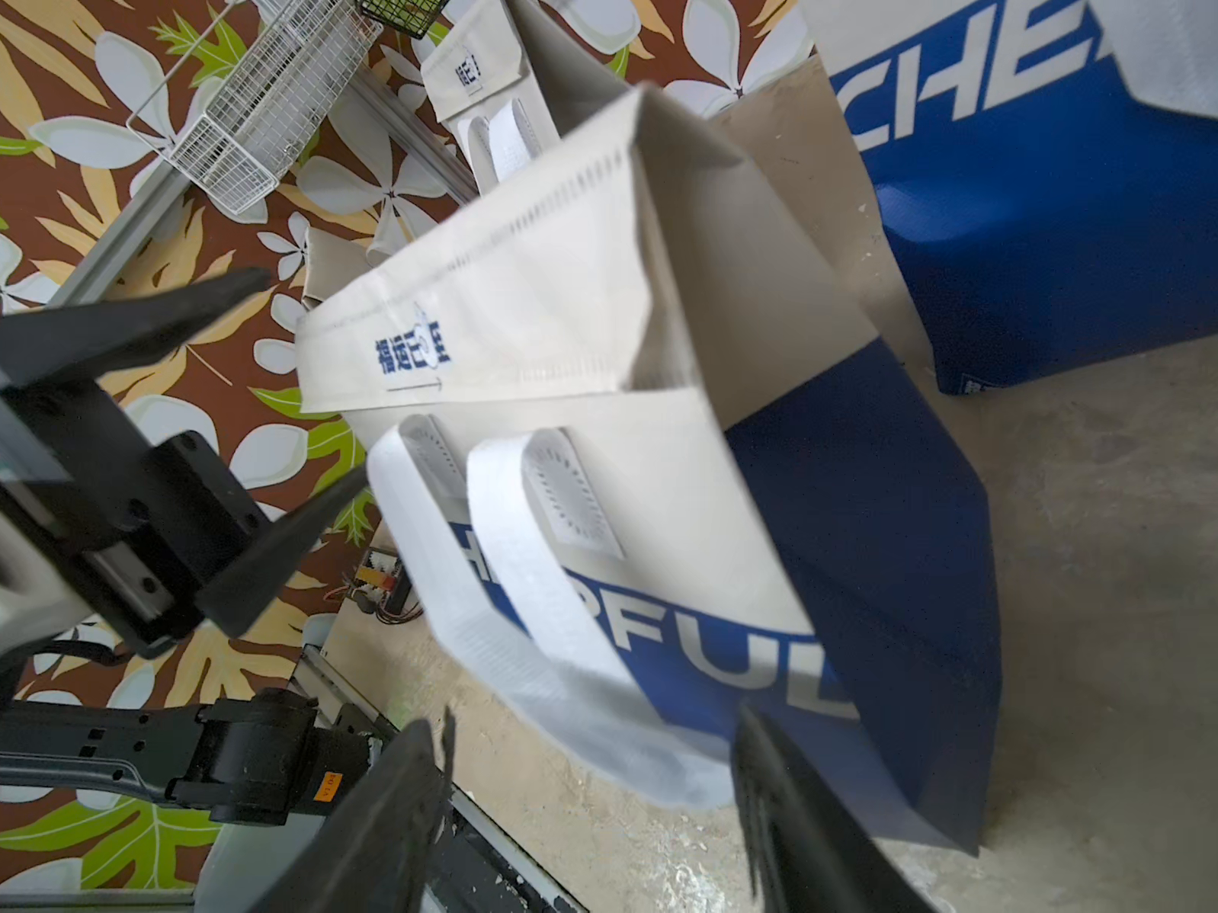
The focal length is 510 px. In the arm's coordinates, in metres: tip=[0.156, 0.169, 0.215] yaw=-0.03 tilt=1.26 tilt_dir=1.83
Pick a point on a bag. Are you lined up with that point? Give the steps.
Bag: at (722, 460)
Where the gripper would land if it went straight down: (919, 839)
Offset right in the picture: about 0.043 m, after correcting for the viewing angle (in raw pixels, the point is left of the landing spot)
Offset up in the picture: about 0.031 m
Picture right, in the arm's axes = (cos(yaw), sin(yaw)) = (cos(-0.03), sin(-0.03)) = (1.000, -0.030)
Picture up, in the arm's axes = (-sin(yaw), cos(yaw)) = (0.030, 1.000)
Move = offset right * picture right + offset up * picture up = 0.043 * (1.000, -0.030) + 0.031 * (0.030, 1.000) = (0.044, 0.030) m
Target = tip + move = (0.156, 0.169) + (0.044, 0.030) = (0.200, 0.199) m
Length of the move = sqrt(0.044^2 + 0.030^2) = 0.053 m
Lined up (within 0.02 m)? 0.053 >= 0.02, so no
